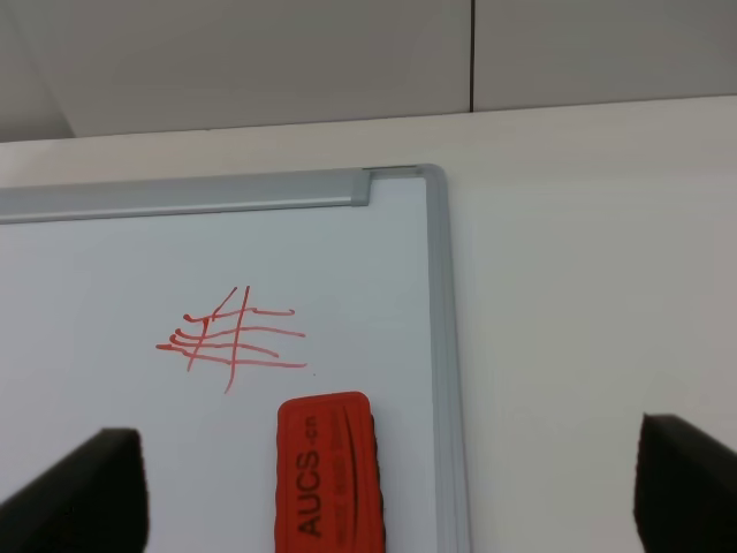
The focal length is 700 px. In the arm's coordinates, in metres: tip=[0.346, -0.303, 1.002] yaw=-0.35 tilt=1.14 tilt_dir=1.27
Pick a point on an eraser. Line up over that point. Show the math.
Eraser: pixel (324, 471)
Going straight down, the gripper lands: below the image
Error right in the image ≈ -0.049 m
Error up in the image ≈ 0.128 m
Image right, in the arm's axes = (cos(yaw), sin(yaw)) = (cos(-0.35), sin(-0.35)) = (0.939, -0.343)
Image up, in the arm's axes = (-sin(yaw), cos(yaw)) = (0.343, 0.939)
Move = error right · image right + error up · image up = -0.049 · (0.939, -0.343) + 0.128 · (0.343, 0.939) = (-0.002, 0.137) m
Target = tip + move = (0.346, -0.303) + (-0.002, 0.137) = (0.344, -0.166) m
Distance to move = √((-0.002)² + 0.137²) = 0.137 m
Lined up before the move (within 0.02 m)? 0.137 ≥ 0.02, so no
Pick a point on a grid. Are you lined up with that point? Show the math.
Grid: pixel (235, 336)
Going straight down, the gripper lands: below the image
Error right in the image ≈ -0.120 m
Error up in the image ≈ 0.253 m
Image right, in the arm's axes = (cos(yaw), sin(yaw)) = (cos(-0.35), sin(-0.35)) = (0.939, -0.343)
Image up, in the arm's axes = (-sin(yaw), cos(yaw)) = (0.343, 0.939)
Move = error right · image right + error up · image up = -0.120 · (0.939, -0.343) + 0.253 · (0.343, 0.939) = (-0.026, 0.279) m
Target = tip + move = (0.346, -0.303) + (-0.026, 0.279) = (0.320, -0.024) m
Distance to move = √((-0.026)² + 0.279²) = 0.280 m
Lined up (within 0.02 m)? 0.280 ≥ 0.02, so no
